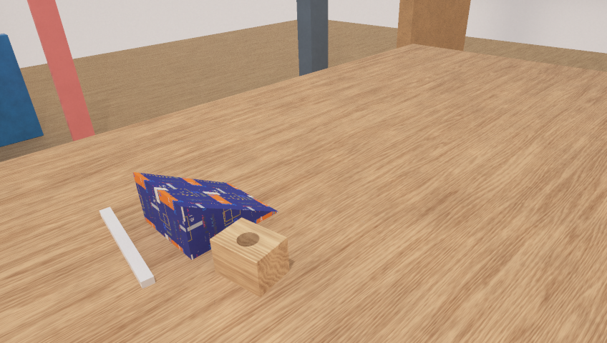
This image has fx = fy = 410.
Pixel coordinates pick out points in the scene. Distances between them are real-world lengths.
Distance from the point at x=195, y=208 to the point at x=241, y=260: 8cm
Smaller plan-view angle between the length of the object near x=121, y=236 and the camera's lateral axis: 53°
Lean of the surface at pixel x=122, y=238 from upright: 90°
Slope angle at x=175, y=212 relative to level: 90°
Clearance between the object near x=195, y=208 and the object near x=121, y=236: 3cm
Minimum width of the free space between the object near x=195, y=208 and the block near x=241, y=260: 3cm
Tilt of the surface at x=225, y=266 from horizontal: 90°
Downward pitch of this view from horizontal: 28°
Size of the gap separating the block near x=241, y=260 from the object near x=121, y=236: 6cm
